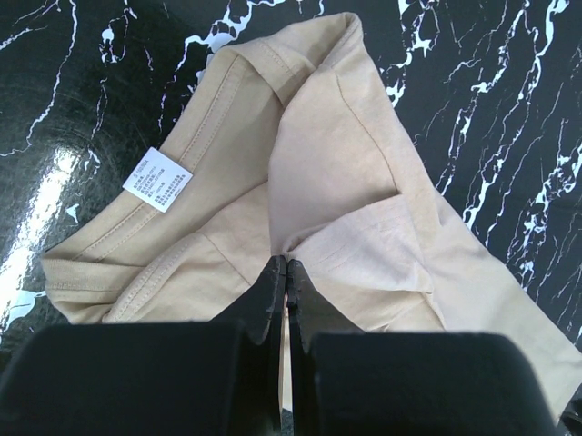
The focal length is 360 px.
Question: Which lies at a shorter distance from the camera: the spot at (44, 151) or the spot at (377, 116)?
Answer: the spot at (44, 151)

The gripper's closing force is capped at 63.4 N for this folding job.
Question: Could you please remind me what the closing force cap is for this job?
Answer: 63.4 N

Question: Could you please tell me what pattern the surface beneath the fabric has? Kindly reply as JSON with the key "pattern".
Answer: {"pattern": "marbled"}

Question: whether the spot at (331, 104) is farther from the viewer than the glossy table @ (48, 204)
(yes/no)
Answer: yes

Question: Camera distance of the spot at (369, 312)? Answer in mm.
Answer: around 318 mm

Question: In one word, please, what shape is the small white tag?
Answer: Rectangular

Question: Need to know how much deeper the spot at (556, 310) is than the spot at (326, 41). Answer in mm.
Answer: around 220 mm

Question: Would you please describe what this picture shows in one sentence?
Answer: A crumpled beige garment with a small white label lies on a glossy black surface with white veins, with a dark gripper in the foreground.

